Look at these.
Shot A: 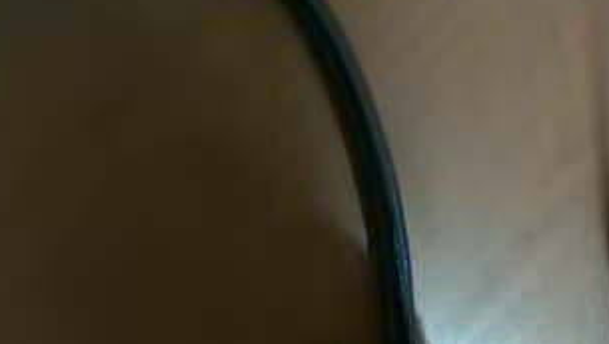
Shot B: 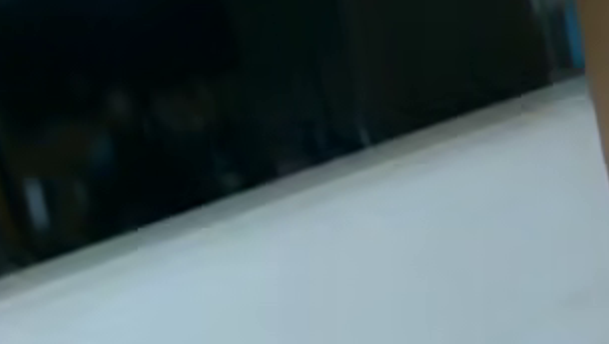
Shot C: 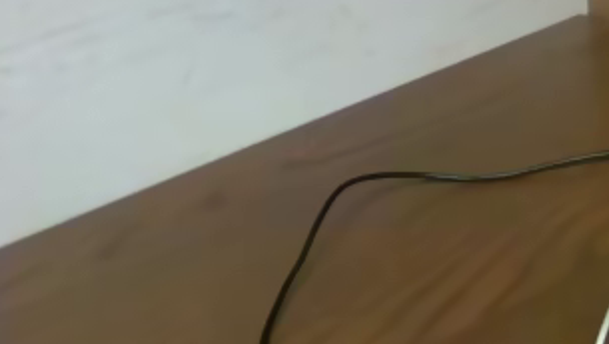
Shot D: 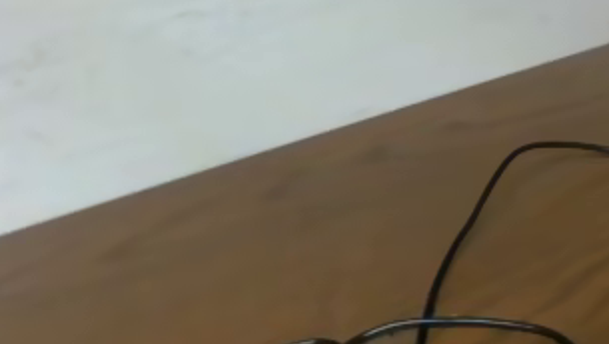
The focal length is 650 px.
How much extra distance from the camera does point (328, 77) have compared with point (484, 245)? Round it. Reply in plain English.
Looks like 19 centimeters.
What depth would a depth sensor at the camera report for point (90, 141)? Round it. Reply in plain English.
About 60 centimeters from the camera.
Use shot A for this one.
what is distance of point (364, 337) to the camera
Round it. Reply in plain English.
Depth: 10 centimeters.
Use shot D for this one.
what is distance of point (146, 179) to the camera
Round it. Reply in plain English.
I'd say 62 centimeters.
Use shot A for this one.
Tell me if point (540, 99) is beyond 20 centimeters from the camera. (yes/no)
No
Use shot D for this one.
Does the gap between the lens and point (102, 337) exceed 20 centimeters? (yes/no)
Yes
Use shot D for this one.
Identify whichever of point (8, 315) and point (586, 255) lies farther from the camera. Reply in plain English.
Point (8, 315) lies farther out.
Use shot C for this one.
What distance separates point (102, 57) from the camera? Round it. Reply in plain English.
It's about 57 centimeters away.
